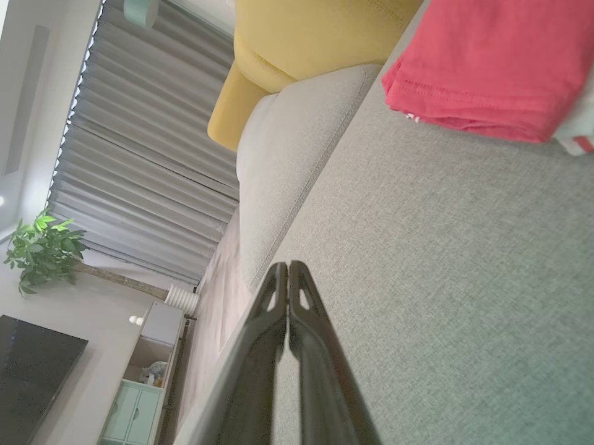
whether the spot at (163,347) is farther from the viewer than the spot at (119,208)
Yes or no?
No
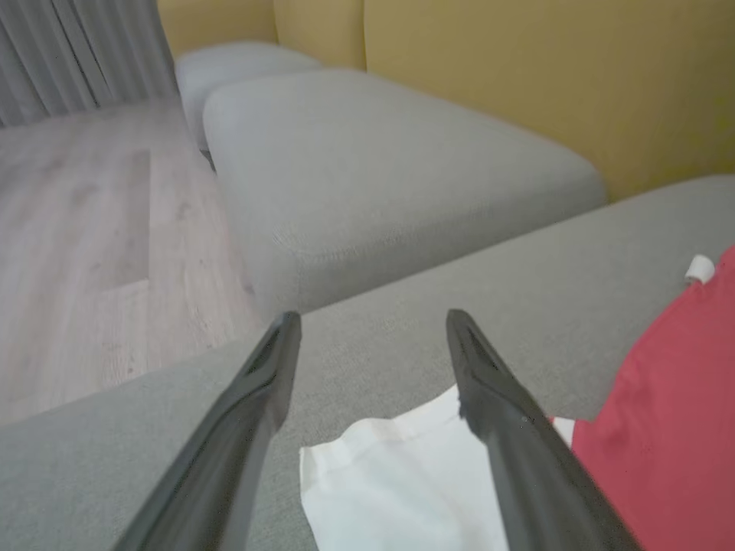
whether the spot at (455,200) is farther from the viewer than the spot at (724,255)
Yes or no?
Yes
